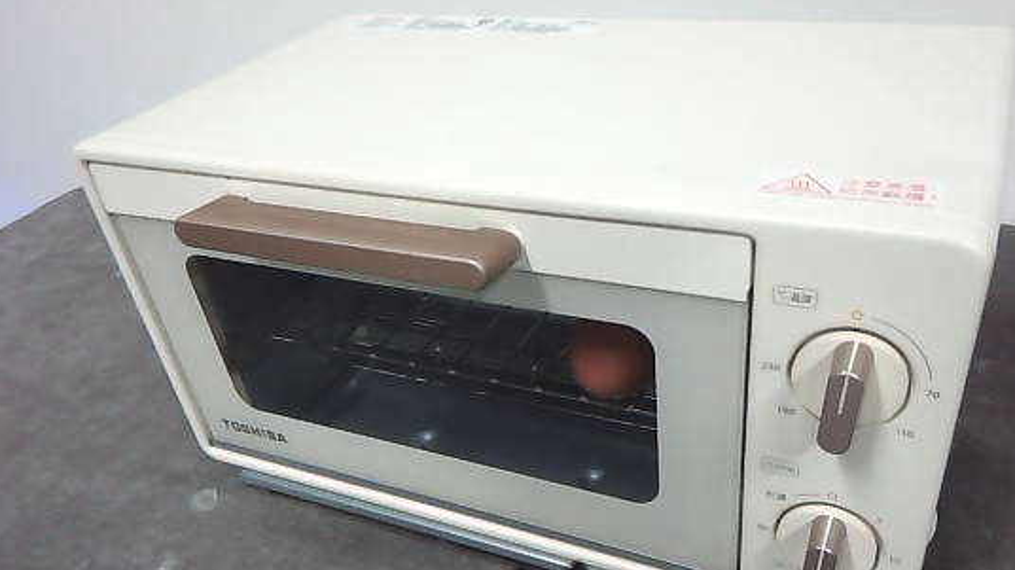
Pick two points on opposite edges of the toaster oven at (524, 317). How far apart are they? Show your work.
Real span: about 27.0 cm
Edge pixels: (503, 551), (552, 19)
Span in the image = sqrt((552 - 503)^2 + (551 - 19)^2) = 534 px
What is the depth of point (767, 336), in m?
0.275
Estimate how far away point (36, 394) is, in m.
0.578
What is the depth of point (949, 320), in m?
0.246
